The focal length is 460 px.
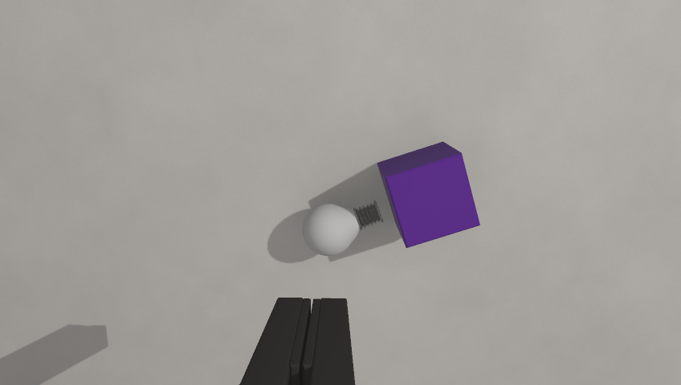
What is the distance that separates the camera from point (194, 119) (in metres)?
0.231

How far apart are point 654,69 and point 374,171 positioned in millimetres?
148

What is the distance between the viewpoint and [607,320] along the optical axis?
26.6cm

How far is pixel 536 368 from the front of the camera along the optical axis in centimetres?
27.3

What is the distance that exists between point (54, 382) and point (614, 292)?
0.324m

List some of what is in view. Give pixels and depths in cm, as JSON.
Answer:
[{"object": "bulb", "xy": [336, 226], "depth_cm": 22.1}, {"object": "cube", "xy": [429, 193], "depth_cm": 20.7}]

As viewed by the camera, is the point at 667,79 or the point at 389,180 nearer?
the point at 389,180

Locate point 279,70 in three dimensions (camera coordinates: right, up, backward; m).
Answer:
(-0.030, 0.060, -0.226)

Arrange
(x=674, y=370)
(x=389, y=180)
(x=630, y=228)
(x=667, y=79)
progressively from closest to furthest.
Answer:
(x=389, y=180) → (x=667, y=79) → (x=630, y=228) → (x=674, y=370)

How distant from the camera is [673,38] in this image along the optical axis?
0.227 metres

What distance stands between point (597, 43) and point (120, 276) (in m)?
0.273

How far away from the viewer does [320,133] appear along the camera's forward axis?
23.4 centimetres

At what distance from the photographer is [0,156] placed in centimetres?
23.3

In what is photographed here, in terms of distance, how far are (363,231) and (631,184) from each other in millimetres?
144

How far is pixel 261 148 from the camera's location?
0.772 feet

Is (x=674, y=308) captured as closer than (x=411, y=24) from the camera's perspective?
No

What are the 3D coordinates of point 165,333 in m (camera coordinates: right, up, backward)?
(-0.098, -0.079, -0.261)

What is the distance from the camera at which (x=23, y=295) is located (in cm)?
25.2
